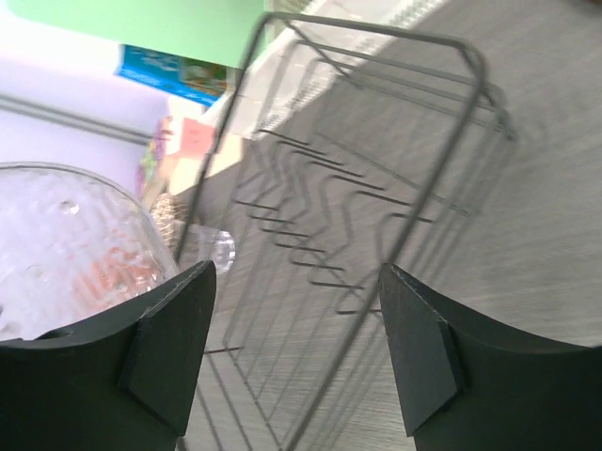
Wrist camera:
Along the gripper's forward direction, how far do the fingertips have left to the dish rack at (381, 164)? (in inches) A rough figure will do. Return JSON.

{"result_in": 7}

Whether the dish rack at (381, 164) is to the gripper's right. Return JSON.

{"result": true}

